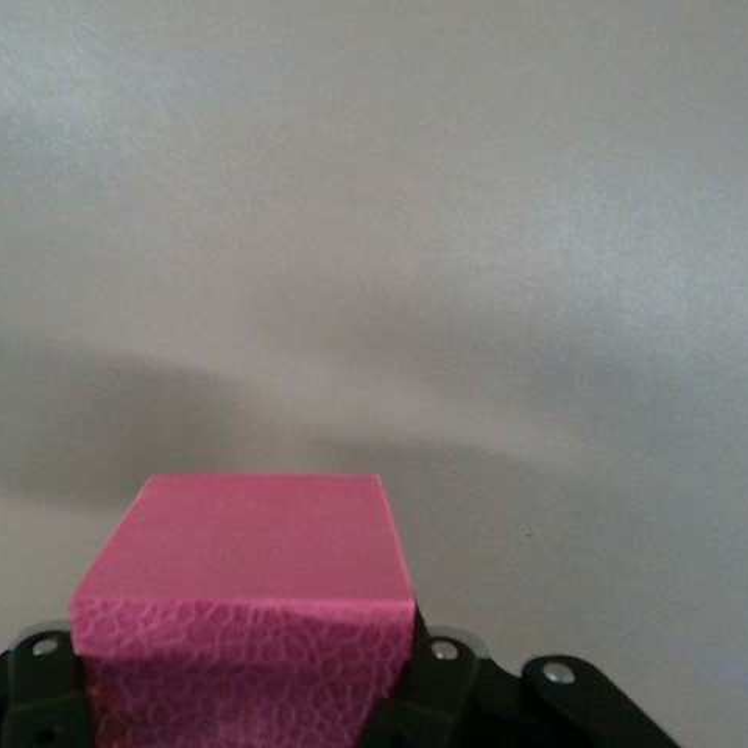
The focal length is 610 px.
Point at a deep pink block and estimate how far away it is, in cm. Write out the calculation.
Pixel: (243, 608)
Edge pixels: (70, 611), (413, 611)
Span in the image = 413 − 70 = 343 px
Physical span ≈ 6.2 cm
Distance = focal length × physical span ÷ span in the image = 610 × 6.2 ÷ 343 = 11.0 cm
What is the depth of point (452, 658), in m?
0.111
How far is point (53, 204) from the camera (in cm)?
22.9
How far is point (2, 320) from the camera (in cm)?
24.1
